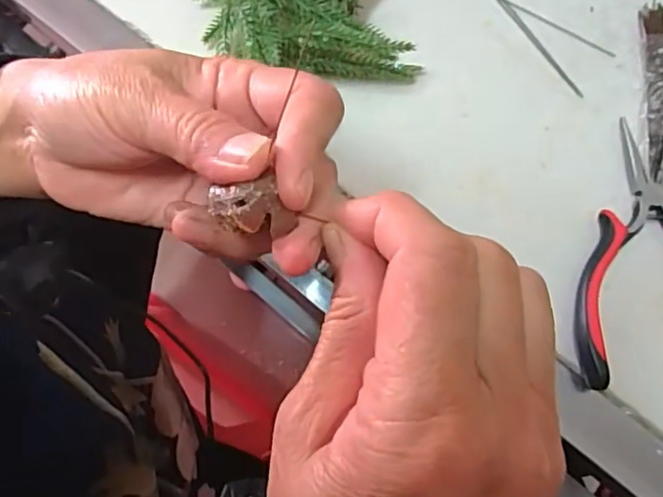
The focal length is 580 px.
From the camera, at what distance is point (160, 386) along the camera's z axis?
36.4cm

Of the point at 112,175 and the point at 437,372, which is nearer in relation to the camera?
the point at 437,372

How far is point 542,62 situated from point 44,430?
0.32 m

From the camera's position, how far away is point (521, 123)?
1.043ft

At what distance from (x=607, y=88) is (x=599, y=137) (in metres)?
0.03

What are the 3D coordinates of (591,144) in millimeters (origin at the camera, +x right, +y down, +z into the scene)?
(140, -56, 311)

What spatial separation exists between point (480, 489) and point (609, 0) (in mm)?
318

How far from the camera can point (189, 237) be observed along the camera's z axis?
0.19 m

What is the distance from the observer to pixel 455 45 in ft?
1.09

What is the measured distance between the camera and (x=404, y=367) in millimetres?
125

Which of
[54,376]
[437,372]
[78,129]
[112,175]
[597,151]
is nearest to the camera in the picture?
[437,372]

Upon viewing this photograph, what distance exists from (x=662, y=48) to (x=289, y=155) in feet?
0.85

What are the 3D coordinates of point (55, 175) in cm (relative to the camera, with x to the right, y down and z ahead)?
(-10.3, -2.7, 21.7)

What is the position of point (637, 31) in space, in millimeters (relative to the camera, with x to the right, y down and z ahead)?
(175, -124, 328)

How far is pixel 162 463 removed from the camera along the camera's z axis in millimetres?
345

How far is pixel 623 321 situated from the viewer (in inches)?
11.29

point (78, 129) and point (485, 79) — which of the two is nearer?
point (78, 129)

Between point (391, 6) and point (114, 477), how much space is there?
294mm

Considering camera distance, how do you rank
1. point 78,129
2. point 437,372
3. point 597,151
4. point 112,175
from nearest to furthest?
1. point 437,372
2. point 78,129
3. point 112,175
4. point 597,151

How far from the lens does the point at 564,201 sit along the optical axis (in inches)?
12.06

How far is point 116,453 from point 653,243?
29.1 centimetres

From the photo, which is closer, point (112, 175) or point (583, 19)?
point (112, 175)

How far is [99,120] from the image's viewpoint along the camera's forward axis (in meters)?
0.19
